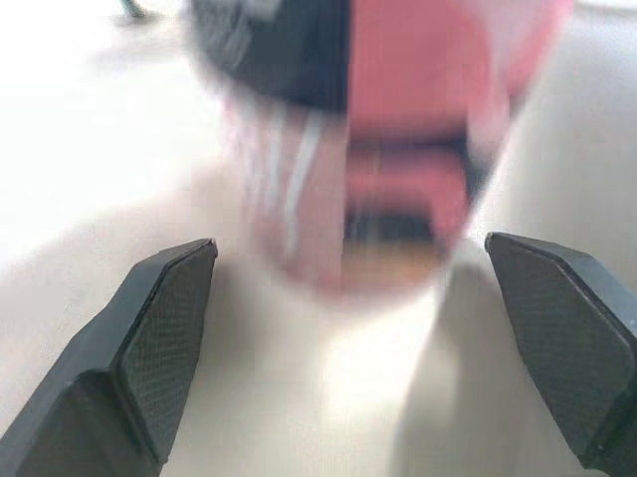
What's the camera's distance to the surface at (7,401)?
Approximately 8.6 cm.
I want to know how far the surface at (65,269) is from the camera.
Approximately 11.2 cm.
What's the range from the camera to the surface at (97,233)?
Approximately 12.1 cm.
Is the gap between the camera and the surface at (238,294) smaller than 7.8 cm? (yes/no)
No.
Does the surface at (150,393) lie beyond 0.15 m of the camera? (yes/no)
No.
